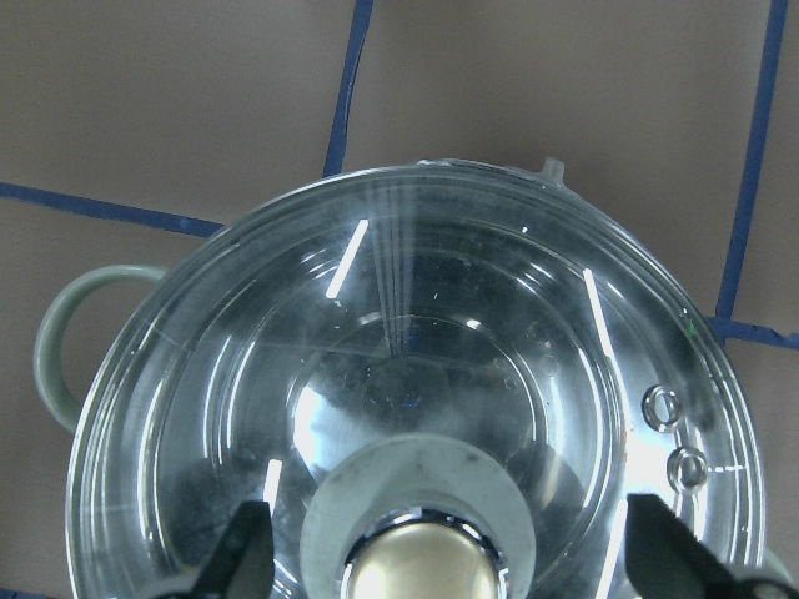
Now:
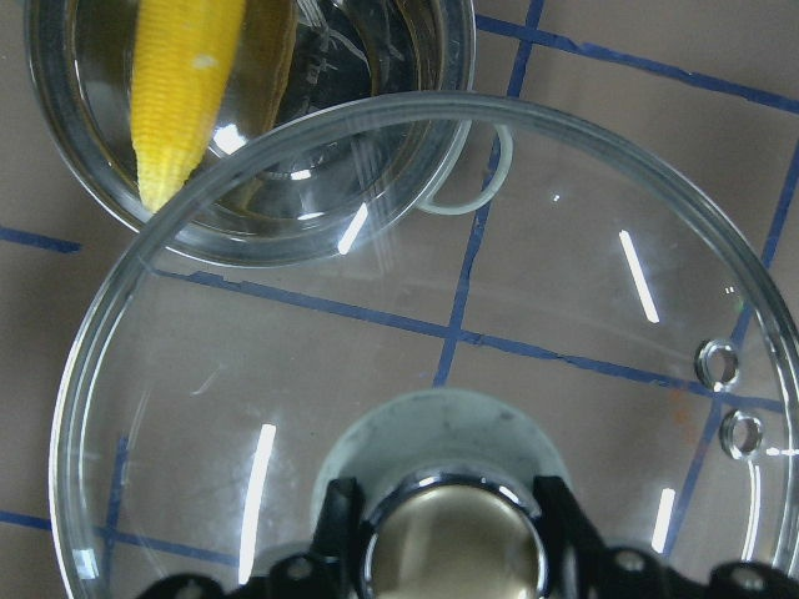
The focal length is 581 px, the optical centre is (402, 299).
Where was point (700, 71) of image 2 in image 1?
out of view
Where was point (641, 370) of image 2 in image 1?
out of view
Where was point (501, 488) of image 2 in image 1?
moved
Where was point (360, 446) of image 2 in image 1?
moved
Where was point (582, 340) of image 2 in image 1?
out of view
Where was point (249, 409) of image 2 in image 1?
out of view
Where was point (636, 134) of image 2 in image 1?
out of view
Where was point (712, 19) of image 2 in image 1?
out of view
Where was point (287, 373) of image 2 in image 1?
out of view
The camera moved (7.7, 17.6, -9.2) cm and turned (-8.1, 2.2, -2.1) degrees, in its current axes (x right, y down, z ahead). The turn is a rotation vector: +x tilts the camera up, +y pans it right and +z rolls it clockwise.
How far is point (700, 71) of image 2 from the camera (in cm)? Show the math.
In image 1: out of view, so can't triangulate
Estimated depth ≈ 44.6 cm
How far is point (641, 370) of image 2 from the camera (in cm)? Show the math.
In image 1: out of view, so can't triangulate
Estimated depth ≈ 48.5 cm
